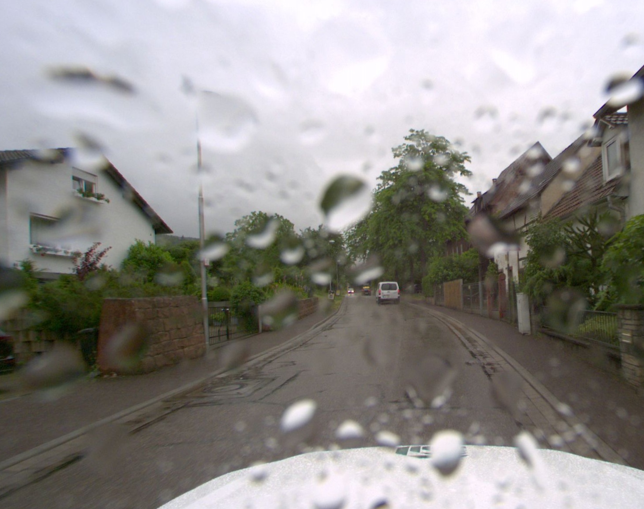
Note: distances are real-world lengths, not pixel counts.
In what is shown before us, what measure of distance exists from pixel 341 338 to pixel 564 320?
20.6 ft

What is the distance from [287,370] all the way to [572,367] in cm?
520

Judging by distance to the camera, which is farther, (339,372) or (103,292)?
(103,292)

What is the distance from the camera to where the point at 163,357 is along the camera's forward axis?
9.70 meters

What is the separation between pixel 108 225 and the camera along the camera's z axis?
23758 mm

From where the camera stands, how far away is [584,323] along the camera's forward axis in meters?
7.43

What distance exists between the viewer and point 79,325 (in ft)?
37.6

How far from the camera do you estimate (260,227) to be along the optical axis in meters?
73.8

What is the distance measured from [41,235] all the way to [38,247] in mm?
1286

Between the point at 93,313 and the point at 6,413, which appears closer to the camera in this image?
the point at 6,413

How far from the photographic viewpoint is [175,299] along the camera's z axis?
34.5 feet

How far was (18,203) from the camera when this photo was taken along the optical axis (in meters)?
19.2

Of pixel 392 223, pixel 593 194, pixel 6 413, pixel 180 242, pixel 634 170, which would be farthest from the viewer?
pixel 392 223

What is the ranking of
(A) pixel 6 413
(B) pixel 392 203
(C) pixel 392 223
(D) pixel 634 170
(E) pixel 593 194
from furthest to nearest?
(B) pixel 392 203, (C) pixel 392 223, (E) pixel 593 194, (D) pixel 634 170, (A) pixel 6 413

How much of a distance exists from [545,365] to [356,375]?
125 inches

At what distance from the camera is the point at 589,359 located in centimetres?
620

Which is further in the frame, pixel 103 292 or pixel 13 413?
pixel 103 292

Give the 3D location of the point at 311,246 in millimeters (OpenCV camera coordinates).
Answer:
(-529, -570, 36548)

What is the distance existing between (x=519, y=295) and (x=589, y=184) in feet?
20.9

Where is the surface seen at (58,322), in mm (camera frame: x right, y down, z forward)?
(-5477, 1505, 10896)

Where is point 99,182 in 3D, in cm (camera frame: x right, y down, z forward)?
(-992, -322, 2349)

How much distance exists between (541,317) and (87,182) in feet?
69.9

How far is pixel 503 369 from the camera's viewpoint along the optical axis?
22.1ft
